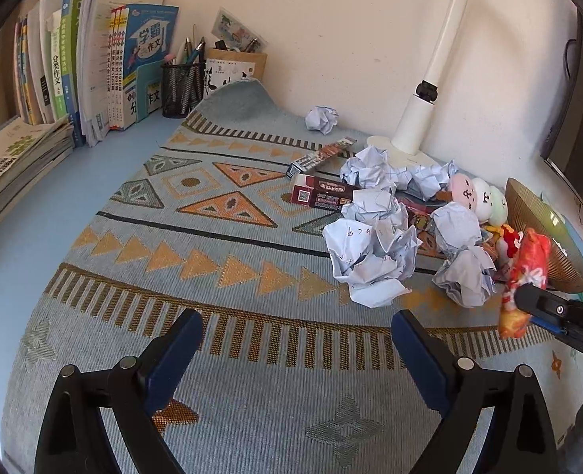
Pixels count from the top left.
The range from the camera to point <172, 207> is 19.1 cm.
Between the white lamp post at <424, 93> and the mat at <218, 256>, the one lying at greater depth is the white lamp post.
In camera coordinates, point <91, 247> has a depth of 14.3 cm.
With point <127, 341> set to zero depth, point <261, 164> sits at 15.9 cm.
Of point <190, 136> and point <416, 299>, the lower depth value goes to point <416, 299>.
